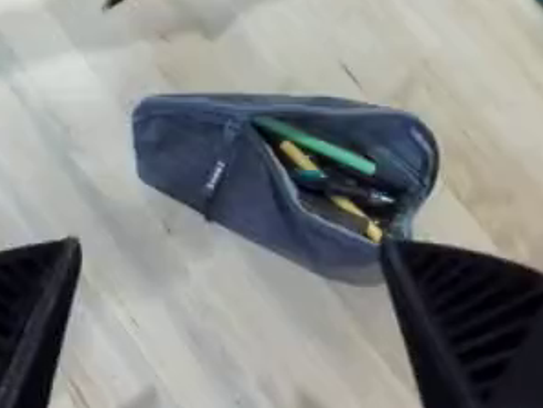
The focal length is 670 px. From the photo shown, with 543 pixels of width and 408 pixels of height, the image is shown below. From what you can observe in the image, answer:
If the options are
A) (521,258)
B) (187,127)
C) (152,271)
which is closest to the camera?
(187,127)

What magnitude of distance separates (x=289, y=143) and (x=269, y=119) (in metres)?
0.031

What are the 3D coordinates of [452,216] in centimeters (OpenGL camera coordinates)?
(14.9, -1.1, -56.9)

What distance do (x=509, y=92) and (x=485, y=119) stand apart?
38 millimetres

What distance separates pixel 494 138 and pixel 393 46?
11.9cm

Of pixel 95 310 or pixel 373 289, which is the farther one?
pixel 373 289

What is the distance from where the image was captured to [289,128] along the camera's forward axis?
1.641 feet

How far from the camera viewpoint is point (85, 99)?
1.790ft

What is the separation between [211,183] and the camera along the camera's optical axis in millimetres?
496

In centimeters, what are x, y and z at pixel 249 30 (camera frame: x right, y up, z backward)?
(-2.0, 15.4, -58.9)

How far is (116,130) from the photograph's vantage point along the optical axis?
1.778 ft

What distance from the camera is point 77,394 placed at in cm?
47.9

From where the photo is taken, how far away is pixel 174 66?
567mm

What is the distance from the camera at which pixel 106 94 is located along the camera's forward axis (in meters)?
0.550

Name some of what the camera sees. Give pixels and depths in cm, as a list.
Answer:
- open bag (251, 189): 49.1 cm
- pens (328, 180): 50.8 cm

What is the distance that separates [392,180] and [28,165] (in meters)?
0.287

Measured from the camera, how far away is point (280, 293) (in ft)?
1.725

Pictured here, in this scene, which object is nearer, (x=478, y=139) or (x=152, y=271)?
(x=152, y=271)
